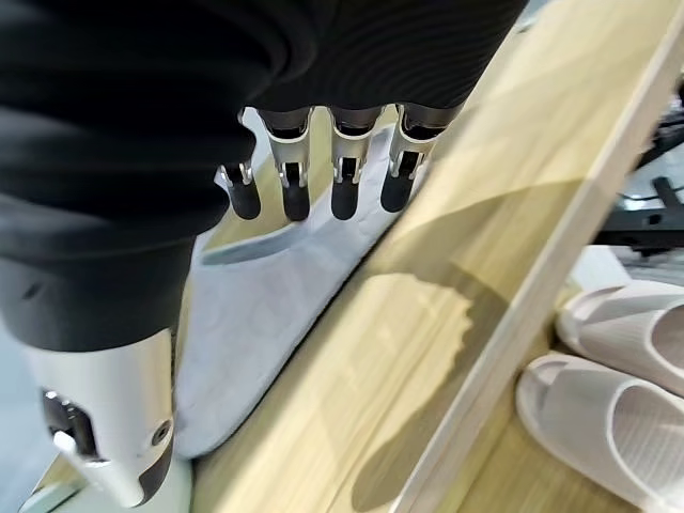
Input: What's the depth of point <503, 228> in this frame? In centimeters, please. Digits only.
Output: 14.4
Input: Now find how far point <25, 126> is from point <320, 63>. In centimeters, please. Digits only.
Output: 4.9
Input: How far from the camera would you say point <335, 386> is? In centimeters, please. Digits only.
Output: 18.0
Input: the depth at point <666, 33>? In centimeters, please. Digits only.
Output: 12.7
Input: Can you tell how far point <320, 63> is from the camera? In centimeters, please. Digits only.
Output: 6.6
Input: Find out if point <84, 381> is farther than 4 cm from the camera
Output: yep
